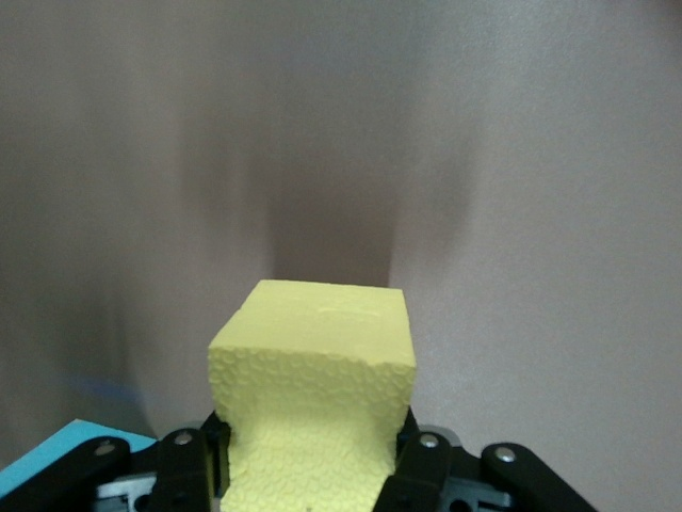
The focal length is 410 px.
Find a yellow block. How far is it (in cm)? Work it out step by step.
Pixel: (311, 363)
Edges: (213, 396), (409, 396)
Span in pixels = 409 - 213 = 196 px
Physical span: about 5.7 cm
Depth = focal length * physical span / span in pixels = 410 * 5.7 / 196 = 11.9 cm
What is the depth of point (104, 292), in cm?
23.9
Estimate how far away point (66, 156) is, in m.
0.226
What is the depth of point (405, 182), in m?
0.202
